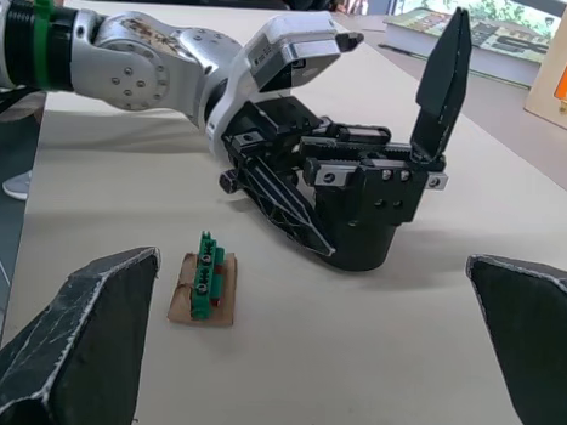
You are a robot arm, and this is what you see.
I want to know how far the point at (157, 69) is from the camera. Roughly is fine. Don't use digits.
three hundred eight millimetres
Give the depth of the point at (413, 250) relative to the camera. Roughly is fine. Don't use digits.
two hundred eighty-one millimetres
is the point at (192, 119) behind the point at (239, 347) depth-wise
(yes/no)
yes
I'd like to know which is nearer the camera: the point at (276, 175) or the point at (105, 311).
the point at (105, 311)
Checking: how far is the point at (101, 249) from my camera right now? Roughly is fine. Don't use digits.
two hundred fifty millimetres
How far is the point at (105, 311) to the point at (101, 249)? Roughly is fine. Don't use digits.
one hundred eighty-nine millimetres
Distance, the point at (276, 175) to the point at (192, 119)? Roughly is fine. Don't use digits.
ninety-eight millimetres
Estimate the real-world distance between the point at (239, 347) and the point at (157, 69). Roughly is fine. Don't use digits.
one hundred ninety-one millimetres
